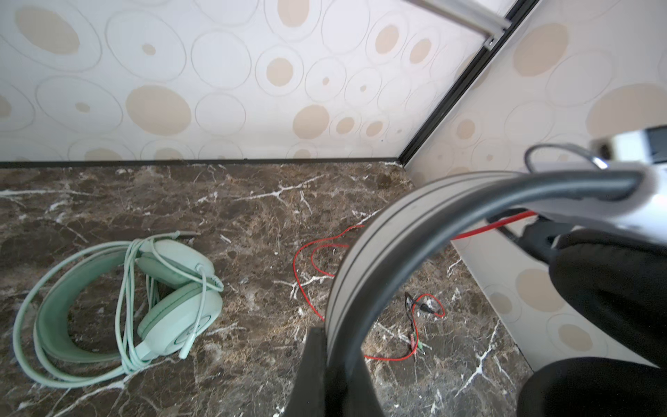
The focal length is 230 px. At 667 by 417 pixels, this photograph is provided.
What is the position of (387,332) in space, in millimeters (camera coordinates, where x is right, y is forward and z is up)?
(118, 489, -242)

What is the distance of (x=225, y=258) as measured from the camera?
0.45m

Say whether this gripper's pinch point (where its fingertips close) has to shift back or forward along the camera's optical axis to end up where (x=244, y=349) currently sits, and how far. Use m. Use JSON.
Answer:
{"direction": "forward", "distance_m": 0.289}

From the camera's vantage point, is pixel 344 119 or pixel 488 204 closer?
pixel 488 204

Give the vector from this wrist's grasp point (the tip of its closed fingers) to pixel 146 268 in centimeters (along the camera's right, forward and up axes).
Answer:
(-25.2, 22.7, -2.6)

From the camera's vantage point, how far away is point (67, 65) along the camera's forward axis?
1.176 feet

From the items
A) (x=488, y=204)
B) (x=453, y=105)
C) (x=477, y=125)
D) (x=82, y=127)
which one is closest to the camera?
(x=488, y=204)

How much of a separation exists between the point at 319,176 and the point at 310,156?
0.300 feet

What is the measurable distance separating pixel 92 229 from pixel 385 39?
0.66m

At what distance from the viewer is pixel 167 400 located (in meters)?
0.32

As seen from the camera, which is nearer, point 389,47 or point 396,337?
point 396,337

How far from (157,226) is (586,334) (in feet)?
3.14

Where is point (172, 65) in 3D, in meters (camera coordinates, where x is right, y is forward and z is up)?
(-0.279, 0.412, 0.235)

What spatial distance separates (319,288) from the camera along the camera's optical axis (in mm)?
486

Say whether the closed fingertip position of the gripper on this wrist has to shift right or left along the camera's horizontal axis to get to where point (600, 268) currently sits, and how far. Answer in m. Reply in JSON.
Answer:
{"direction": "right", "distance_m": 0.122}

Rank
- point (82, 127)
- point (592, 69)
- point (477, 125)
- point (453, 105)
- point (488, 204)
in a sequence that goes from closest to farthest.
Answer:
point (488, 204) < point (82, 127) < point (592, 69) < point (477, 125) < point (453, 105)

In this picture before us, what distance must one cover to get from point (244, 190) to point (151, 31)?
297 millimetres

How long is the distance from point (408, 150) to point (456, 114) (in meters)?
0.19

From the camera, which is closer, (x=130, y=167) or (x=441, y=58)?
(x=130, y=167)

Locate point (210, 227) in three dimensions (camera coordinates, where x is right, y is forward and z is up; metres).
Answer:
(-0.243, 0.472, -0.035)

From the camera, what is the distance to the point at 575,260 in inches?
4.44

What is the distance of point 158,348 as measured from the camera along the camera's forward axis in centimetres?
29.1

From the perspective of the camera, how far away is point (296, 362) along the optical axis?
15.76 inches

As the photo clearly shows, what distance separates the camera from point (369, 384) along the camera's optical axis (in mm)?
61

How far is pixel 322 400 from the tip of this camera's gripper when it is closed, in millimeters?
34

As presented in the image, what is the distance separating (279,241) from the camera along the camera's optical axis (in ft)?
1.68

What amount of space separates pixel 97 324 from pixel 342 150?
659 mm
